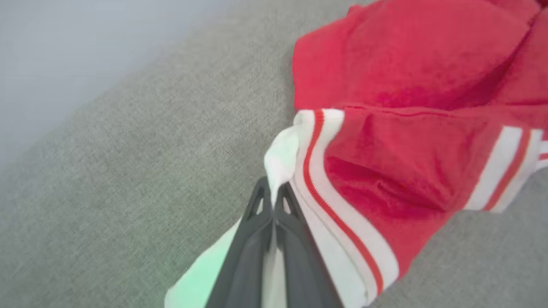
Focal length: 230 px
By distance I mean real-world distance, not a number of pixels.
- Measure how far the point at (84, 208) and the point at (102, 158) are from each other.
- around 3.7 cm
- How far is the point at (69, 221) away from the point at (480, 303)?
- around 27.3 cm
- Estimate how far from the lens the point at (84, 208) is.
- around 16.1 cm
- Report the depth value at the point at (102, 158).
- around 17.4 cm
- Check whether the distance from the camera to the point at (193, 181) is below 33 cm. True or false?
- true
